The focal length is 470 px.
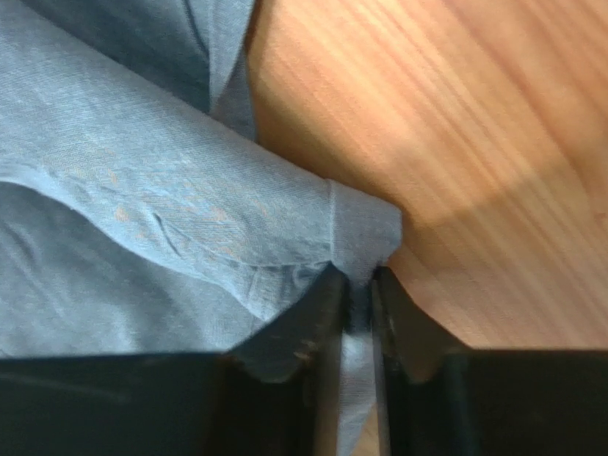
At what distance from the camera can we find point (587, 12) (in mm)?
81

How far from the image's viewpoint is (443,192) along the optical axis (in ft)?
0.40

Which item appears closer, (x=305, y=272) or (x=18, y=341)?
(x=305, y=272)

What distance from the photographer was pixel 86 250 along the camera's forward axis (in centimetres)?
20.0

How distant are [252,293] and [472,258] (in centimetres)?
7.4

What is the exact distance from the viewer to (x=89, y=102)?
147 millimetres

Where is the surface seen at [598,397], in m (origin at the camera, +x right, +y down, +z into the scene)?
(0.020, 0.012, 0.030)

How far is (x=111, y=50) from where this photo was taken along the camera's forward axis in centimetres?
15.4

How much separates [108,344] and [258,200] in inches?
4.20

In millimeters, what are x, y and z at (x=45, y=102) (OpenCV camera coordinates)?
(-78, -38, 152)

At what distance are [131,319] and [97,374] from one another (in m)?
0.17

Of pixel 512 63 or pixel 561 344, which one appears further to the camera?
pixel 561 344

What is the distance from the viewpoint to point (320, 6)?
0.11 meters

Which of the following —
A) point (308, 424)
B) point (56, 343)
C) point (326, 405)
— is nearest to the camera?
point (308, 424)

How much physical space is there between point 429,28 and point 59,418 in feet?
0.32

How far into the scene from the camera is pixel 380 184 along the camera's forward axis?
0.440 ft

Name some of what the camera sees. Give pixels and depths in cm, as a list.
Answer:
- table (581, 143): 9.5 cm
- grey shirt (117, 210): 16.9 cm

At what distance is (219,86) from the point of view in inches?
5.50
